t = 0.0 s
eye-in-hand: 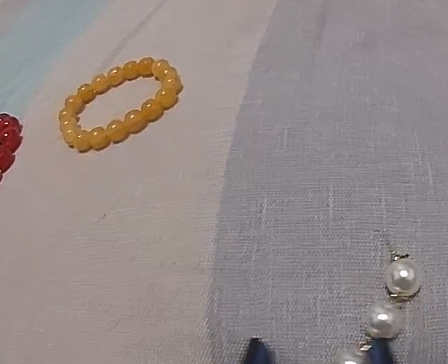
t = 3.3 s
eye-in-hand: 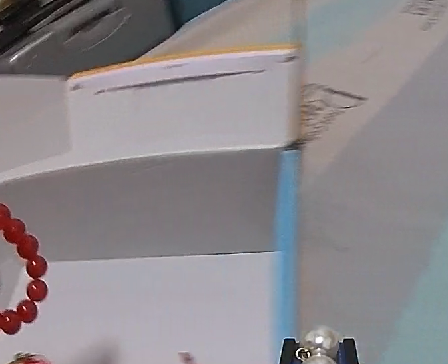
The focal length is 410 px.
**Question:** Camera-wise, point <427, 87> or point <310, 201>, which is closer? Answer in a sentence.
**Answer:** That's point <310, 201>.

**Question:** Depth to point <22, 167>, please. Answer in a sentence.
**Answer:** I'd estimate 0.471 m.

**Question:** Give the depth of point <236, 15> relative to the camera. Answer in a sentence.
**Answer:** Its depth is about 0.869 m.

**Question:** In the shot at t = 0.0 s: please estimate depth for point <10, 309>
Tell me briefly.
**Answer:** Approximately 0.153 m.

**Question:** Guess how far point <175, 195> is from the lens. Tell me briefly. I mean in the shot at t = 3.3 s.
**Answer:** 0.352 m or so.

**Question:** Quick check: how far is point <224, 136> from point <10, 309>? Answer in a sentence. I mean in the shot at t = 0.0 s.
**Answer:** The distance is about 0.117 m.

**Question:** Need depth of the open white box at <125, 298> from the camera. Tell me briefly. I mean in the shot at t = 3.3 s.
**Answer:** Close to 0.379 m.

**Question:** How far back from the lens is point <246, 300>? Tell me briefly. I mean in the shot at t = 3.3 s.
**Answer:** Estimated at 0.346 m.

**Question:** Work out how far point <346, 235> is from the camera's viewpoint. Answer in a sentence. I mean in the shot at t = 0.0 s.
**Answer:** I'd estimate 0.131 m.

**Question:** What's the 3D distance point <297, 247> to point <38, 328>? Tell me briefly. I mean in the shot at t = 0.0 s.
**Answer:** 0.105 m or so.

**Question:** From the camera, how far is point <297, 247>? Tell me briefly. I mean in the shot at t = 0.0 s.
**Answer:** Looks like 0.133 m.

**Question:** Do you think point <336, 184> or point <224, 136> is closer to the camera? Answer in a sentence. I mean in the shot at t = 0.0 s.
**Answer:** It looks like point <336, 184> is nearer.

